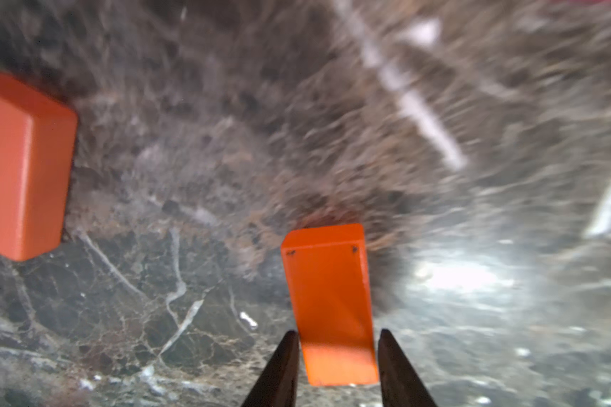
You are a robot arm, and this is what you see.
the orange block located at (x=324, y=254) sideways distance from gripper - left 0.4 centimeters
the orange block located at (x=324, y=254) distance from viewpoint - 8.2 centimeters
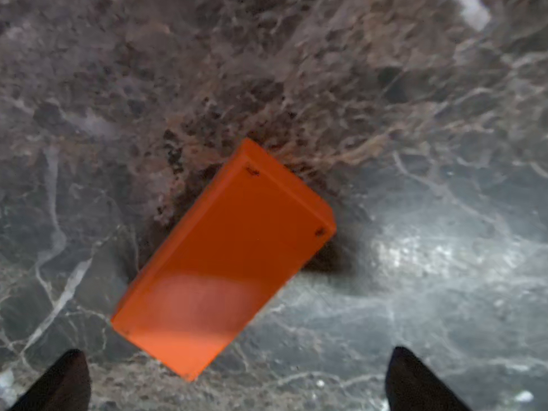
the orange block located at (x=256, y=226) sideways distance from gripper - right 0.5 centimeters
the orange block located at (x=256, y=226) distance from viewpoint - 9.2 centimeters
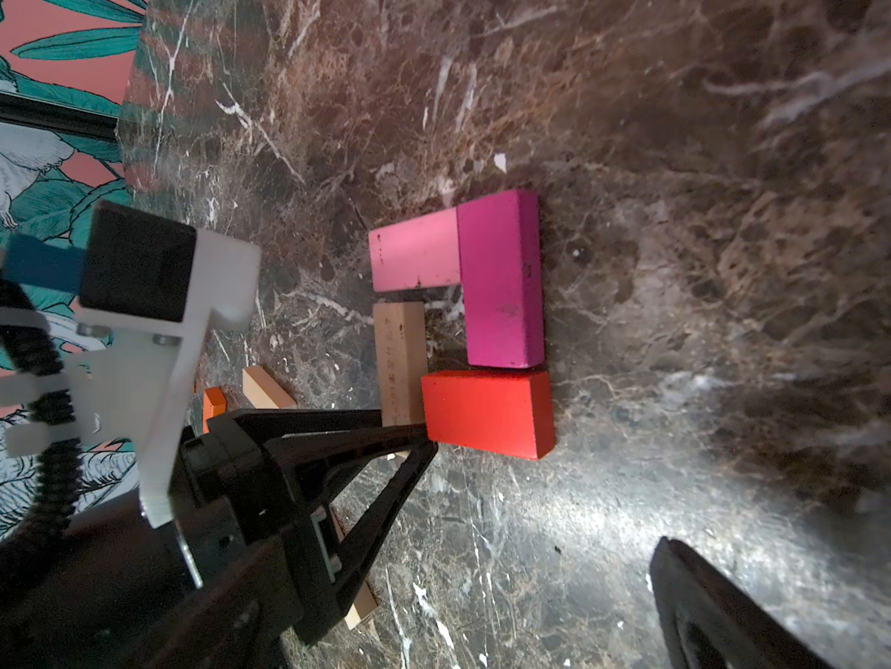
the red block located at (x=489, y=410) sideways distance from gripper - right 0.9 centimeters
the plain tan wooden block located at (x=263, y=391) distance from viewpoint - 31.4 centimeters
